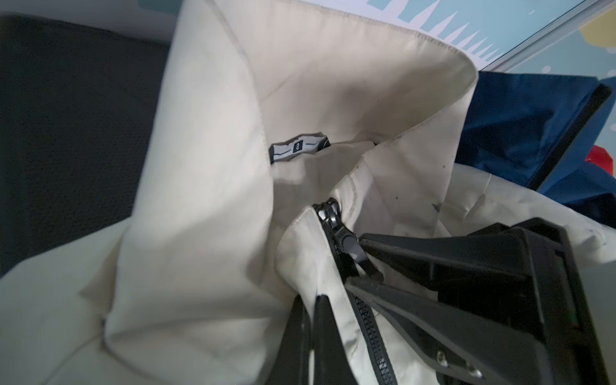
Measure how far the zipper at (340, 233) is from the gripper's fingertips.
=> 4.0 cm
